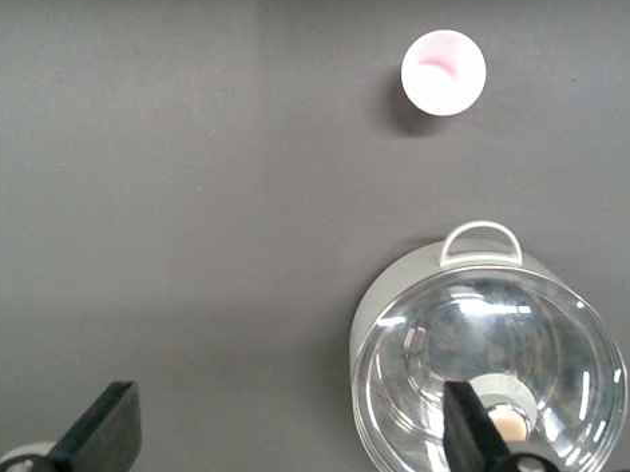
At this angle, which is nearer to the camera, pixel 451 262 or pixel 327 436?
pixel 451 262

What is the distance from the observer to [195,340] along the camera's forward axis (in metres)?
0.619

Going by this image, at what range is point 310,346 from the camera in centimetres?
61.0

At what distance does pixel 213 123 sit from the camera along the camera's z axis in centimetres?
57.7

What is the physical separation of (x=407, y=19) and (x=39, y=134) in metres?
0.438

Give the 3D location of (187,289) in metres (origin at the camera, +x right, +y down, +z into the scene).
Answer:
(-0.149, 0.063, 0.610)

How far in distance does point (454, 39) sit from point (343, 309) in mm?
311

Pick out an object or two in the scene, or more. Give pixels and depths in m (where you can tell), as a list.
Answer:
- pink cup (443, 74): 0.529 m
- grey pot (486, 376)

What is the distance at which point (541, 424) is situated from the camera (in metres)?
0.529

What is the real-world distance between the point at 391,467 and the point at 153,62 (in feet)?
1.600

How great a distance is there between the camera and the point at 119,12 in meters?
0.566

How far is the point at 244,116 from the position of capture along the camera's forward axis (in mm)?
573

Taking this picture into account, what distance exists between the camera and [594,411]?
1.650 ft

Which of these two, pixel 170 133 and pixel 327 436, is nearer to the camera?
pixel 170 133

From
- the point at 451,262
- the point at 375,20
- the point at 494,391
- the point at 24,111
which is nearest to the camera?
the point at 494,391

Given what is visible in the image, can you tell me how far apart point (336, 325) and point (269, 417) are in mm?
141

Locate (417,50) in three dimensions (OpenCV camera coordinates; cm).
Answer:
(9.9, -18.0, 49.3)

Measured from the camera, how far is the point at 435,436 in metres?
0.555
